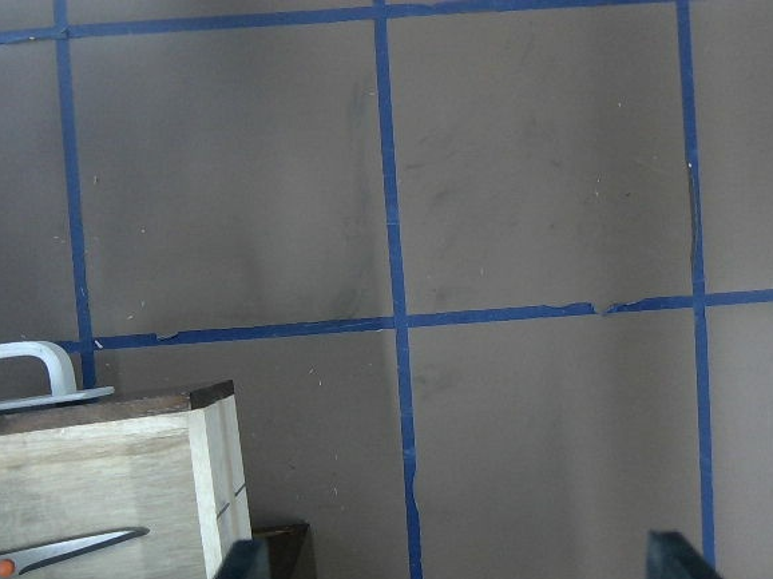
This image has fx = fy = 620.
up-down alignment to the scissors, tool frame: 4.1 in down
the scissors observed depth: 14.2 in
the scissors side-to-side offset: 9.7 in left
